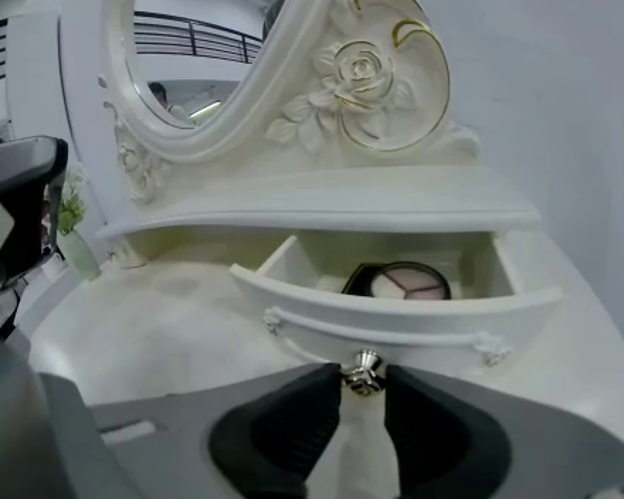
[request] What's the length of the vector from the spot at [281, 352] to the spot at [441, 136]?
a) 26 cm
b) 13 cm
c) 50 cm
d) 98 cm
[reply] a
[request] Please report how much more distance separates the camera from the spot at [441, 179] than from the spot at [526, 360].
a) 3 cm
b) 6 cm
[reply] b
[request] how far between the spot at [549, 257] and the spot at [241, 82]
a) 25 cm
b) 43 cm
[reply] b
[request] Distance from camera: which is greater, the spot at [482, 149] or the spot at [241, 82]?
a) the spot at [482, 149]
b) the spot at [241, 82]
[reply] b
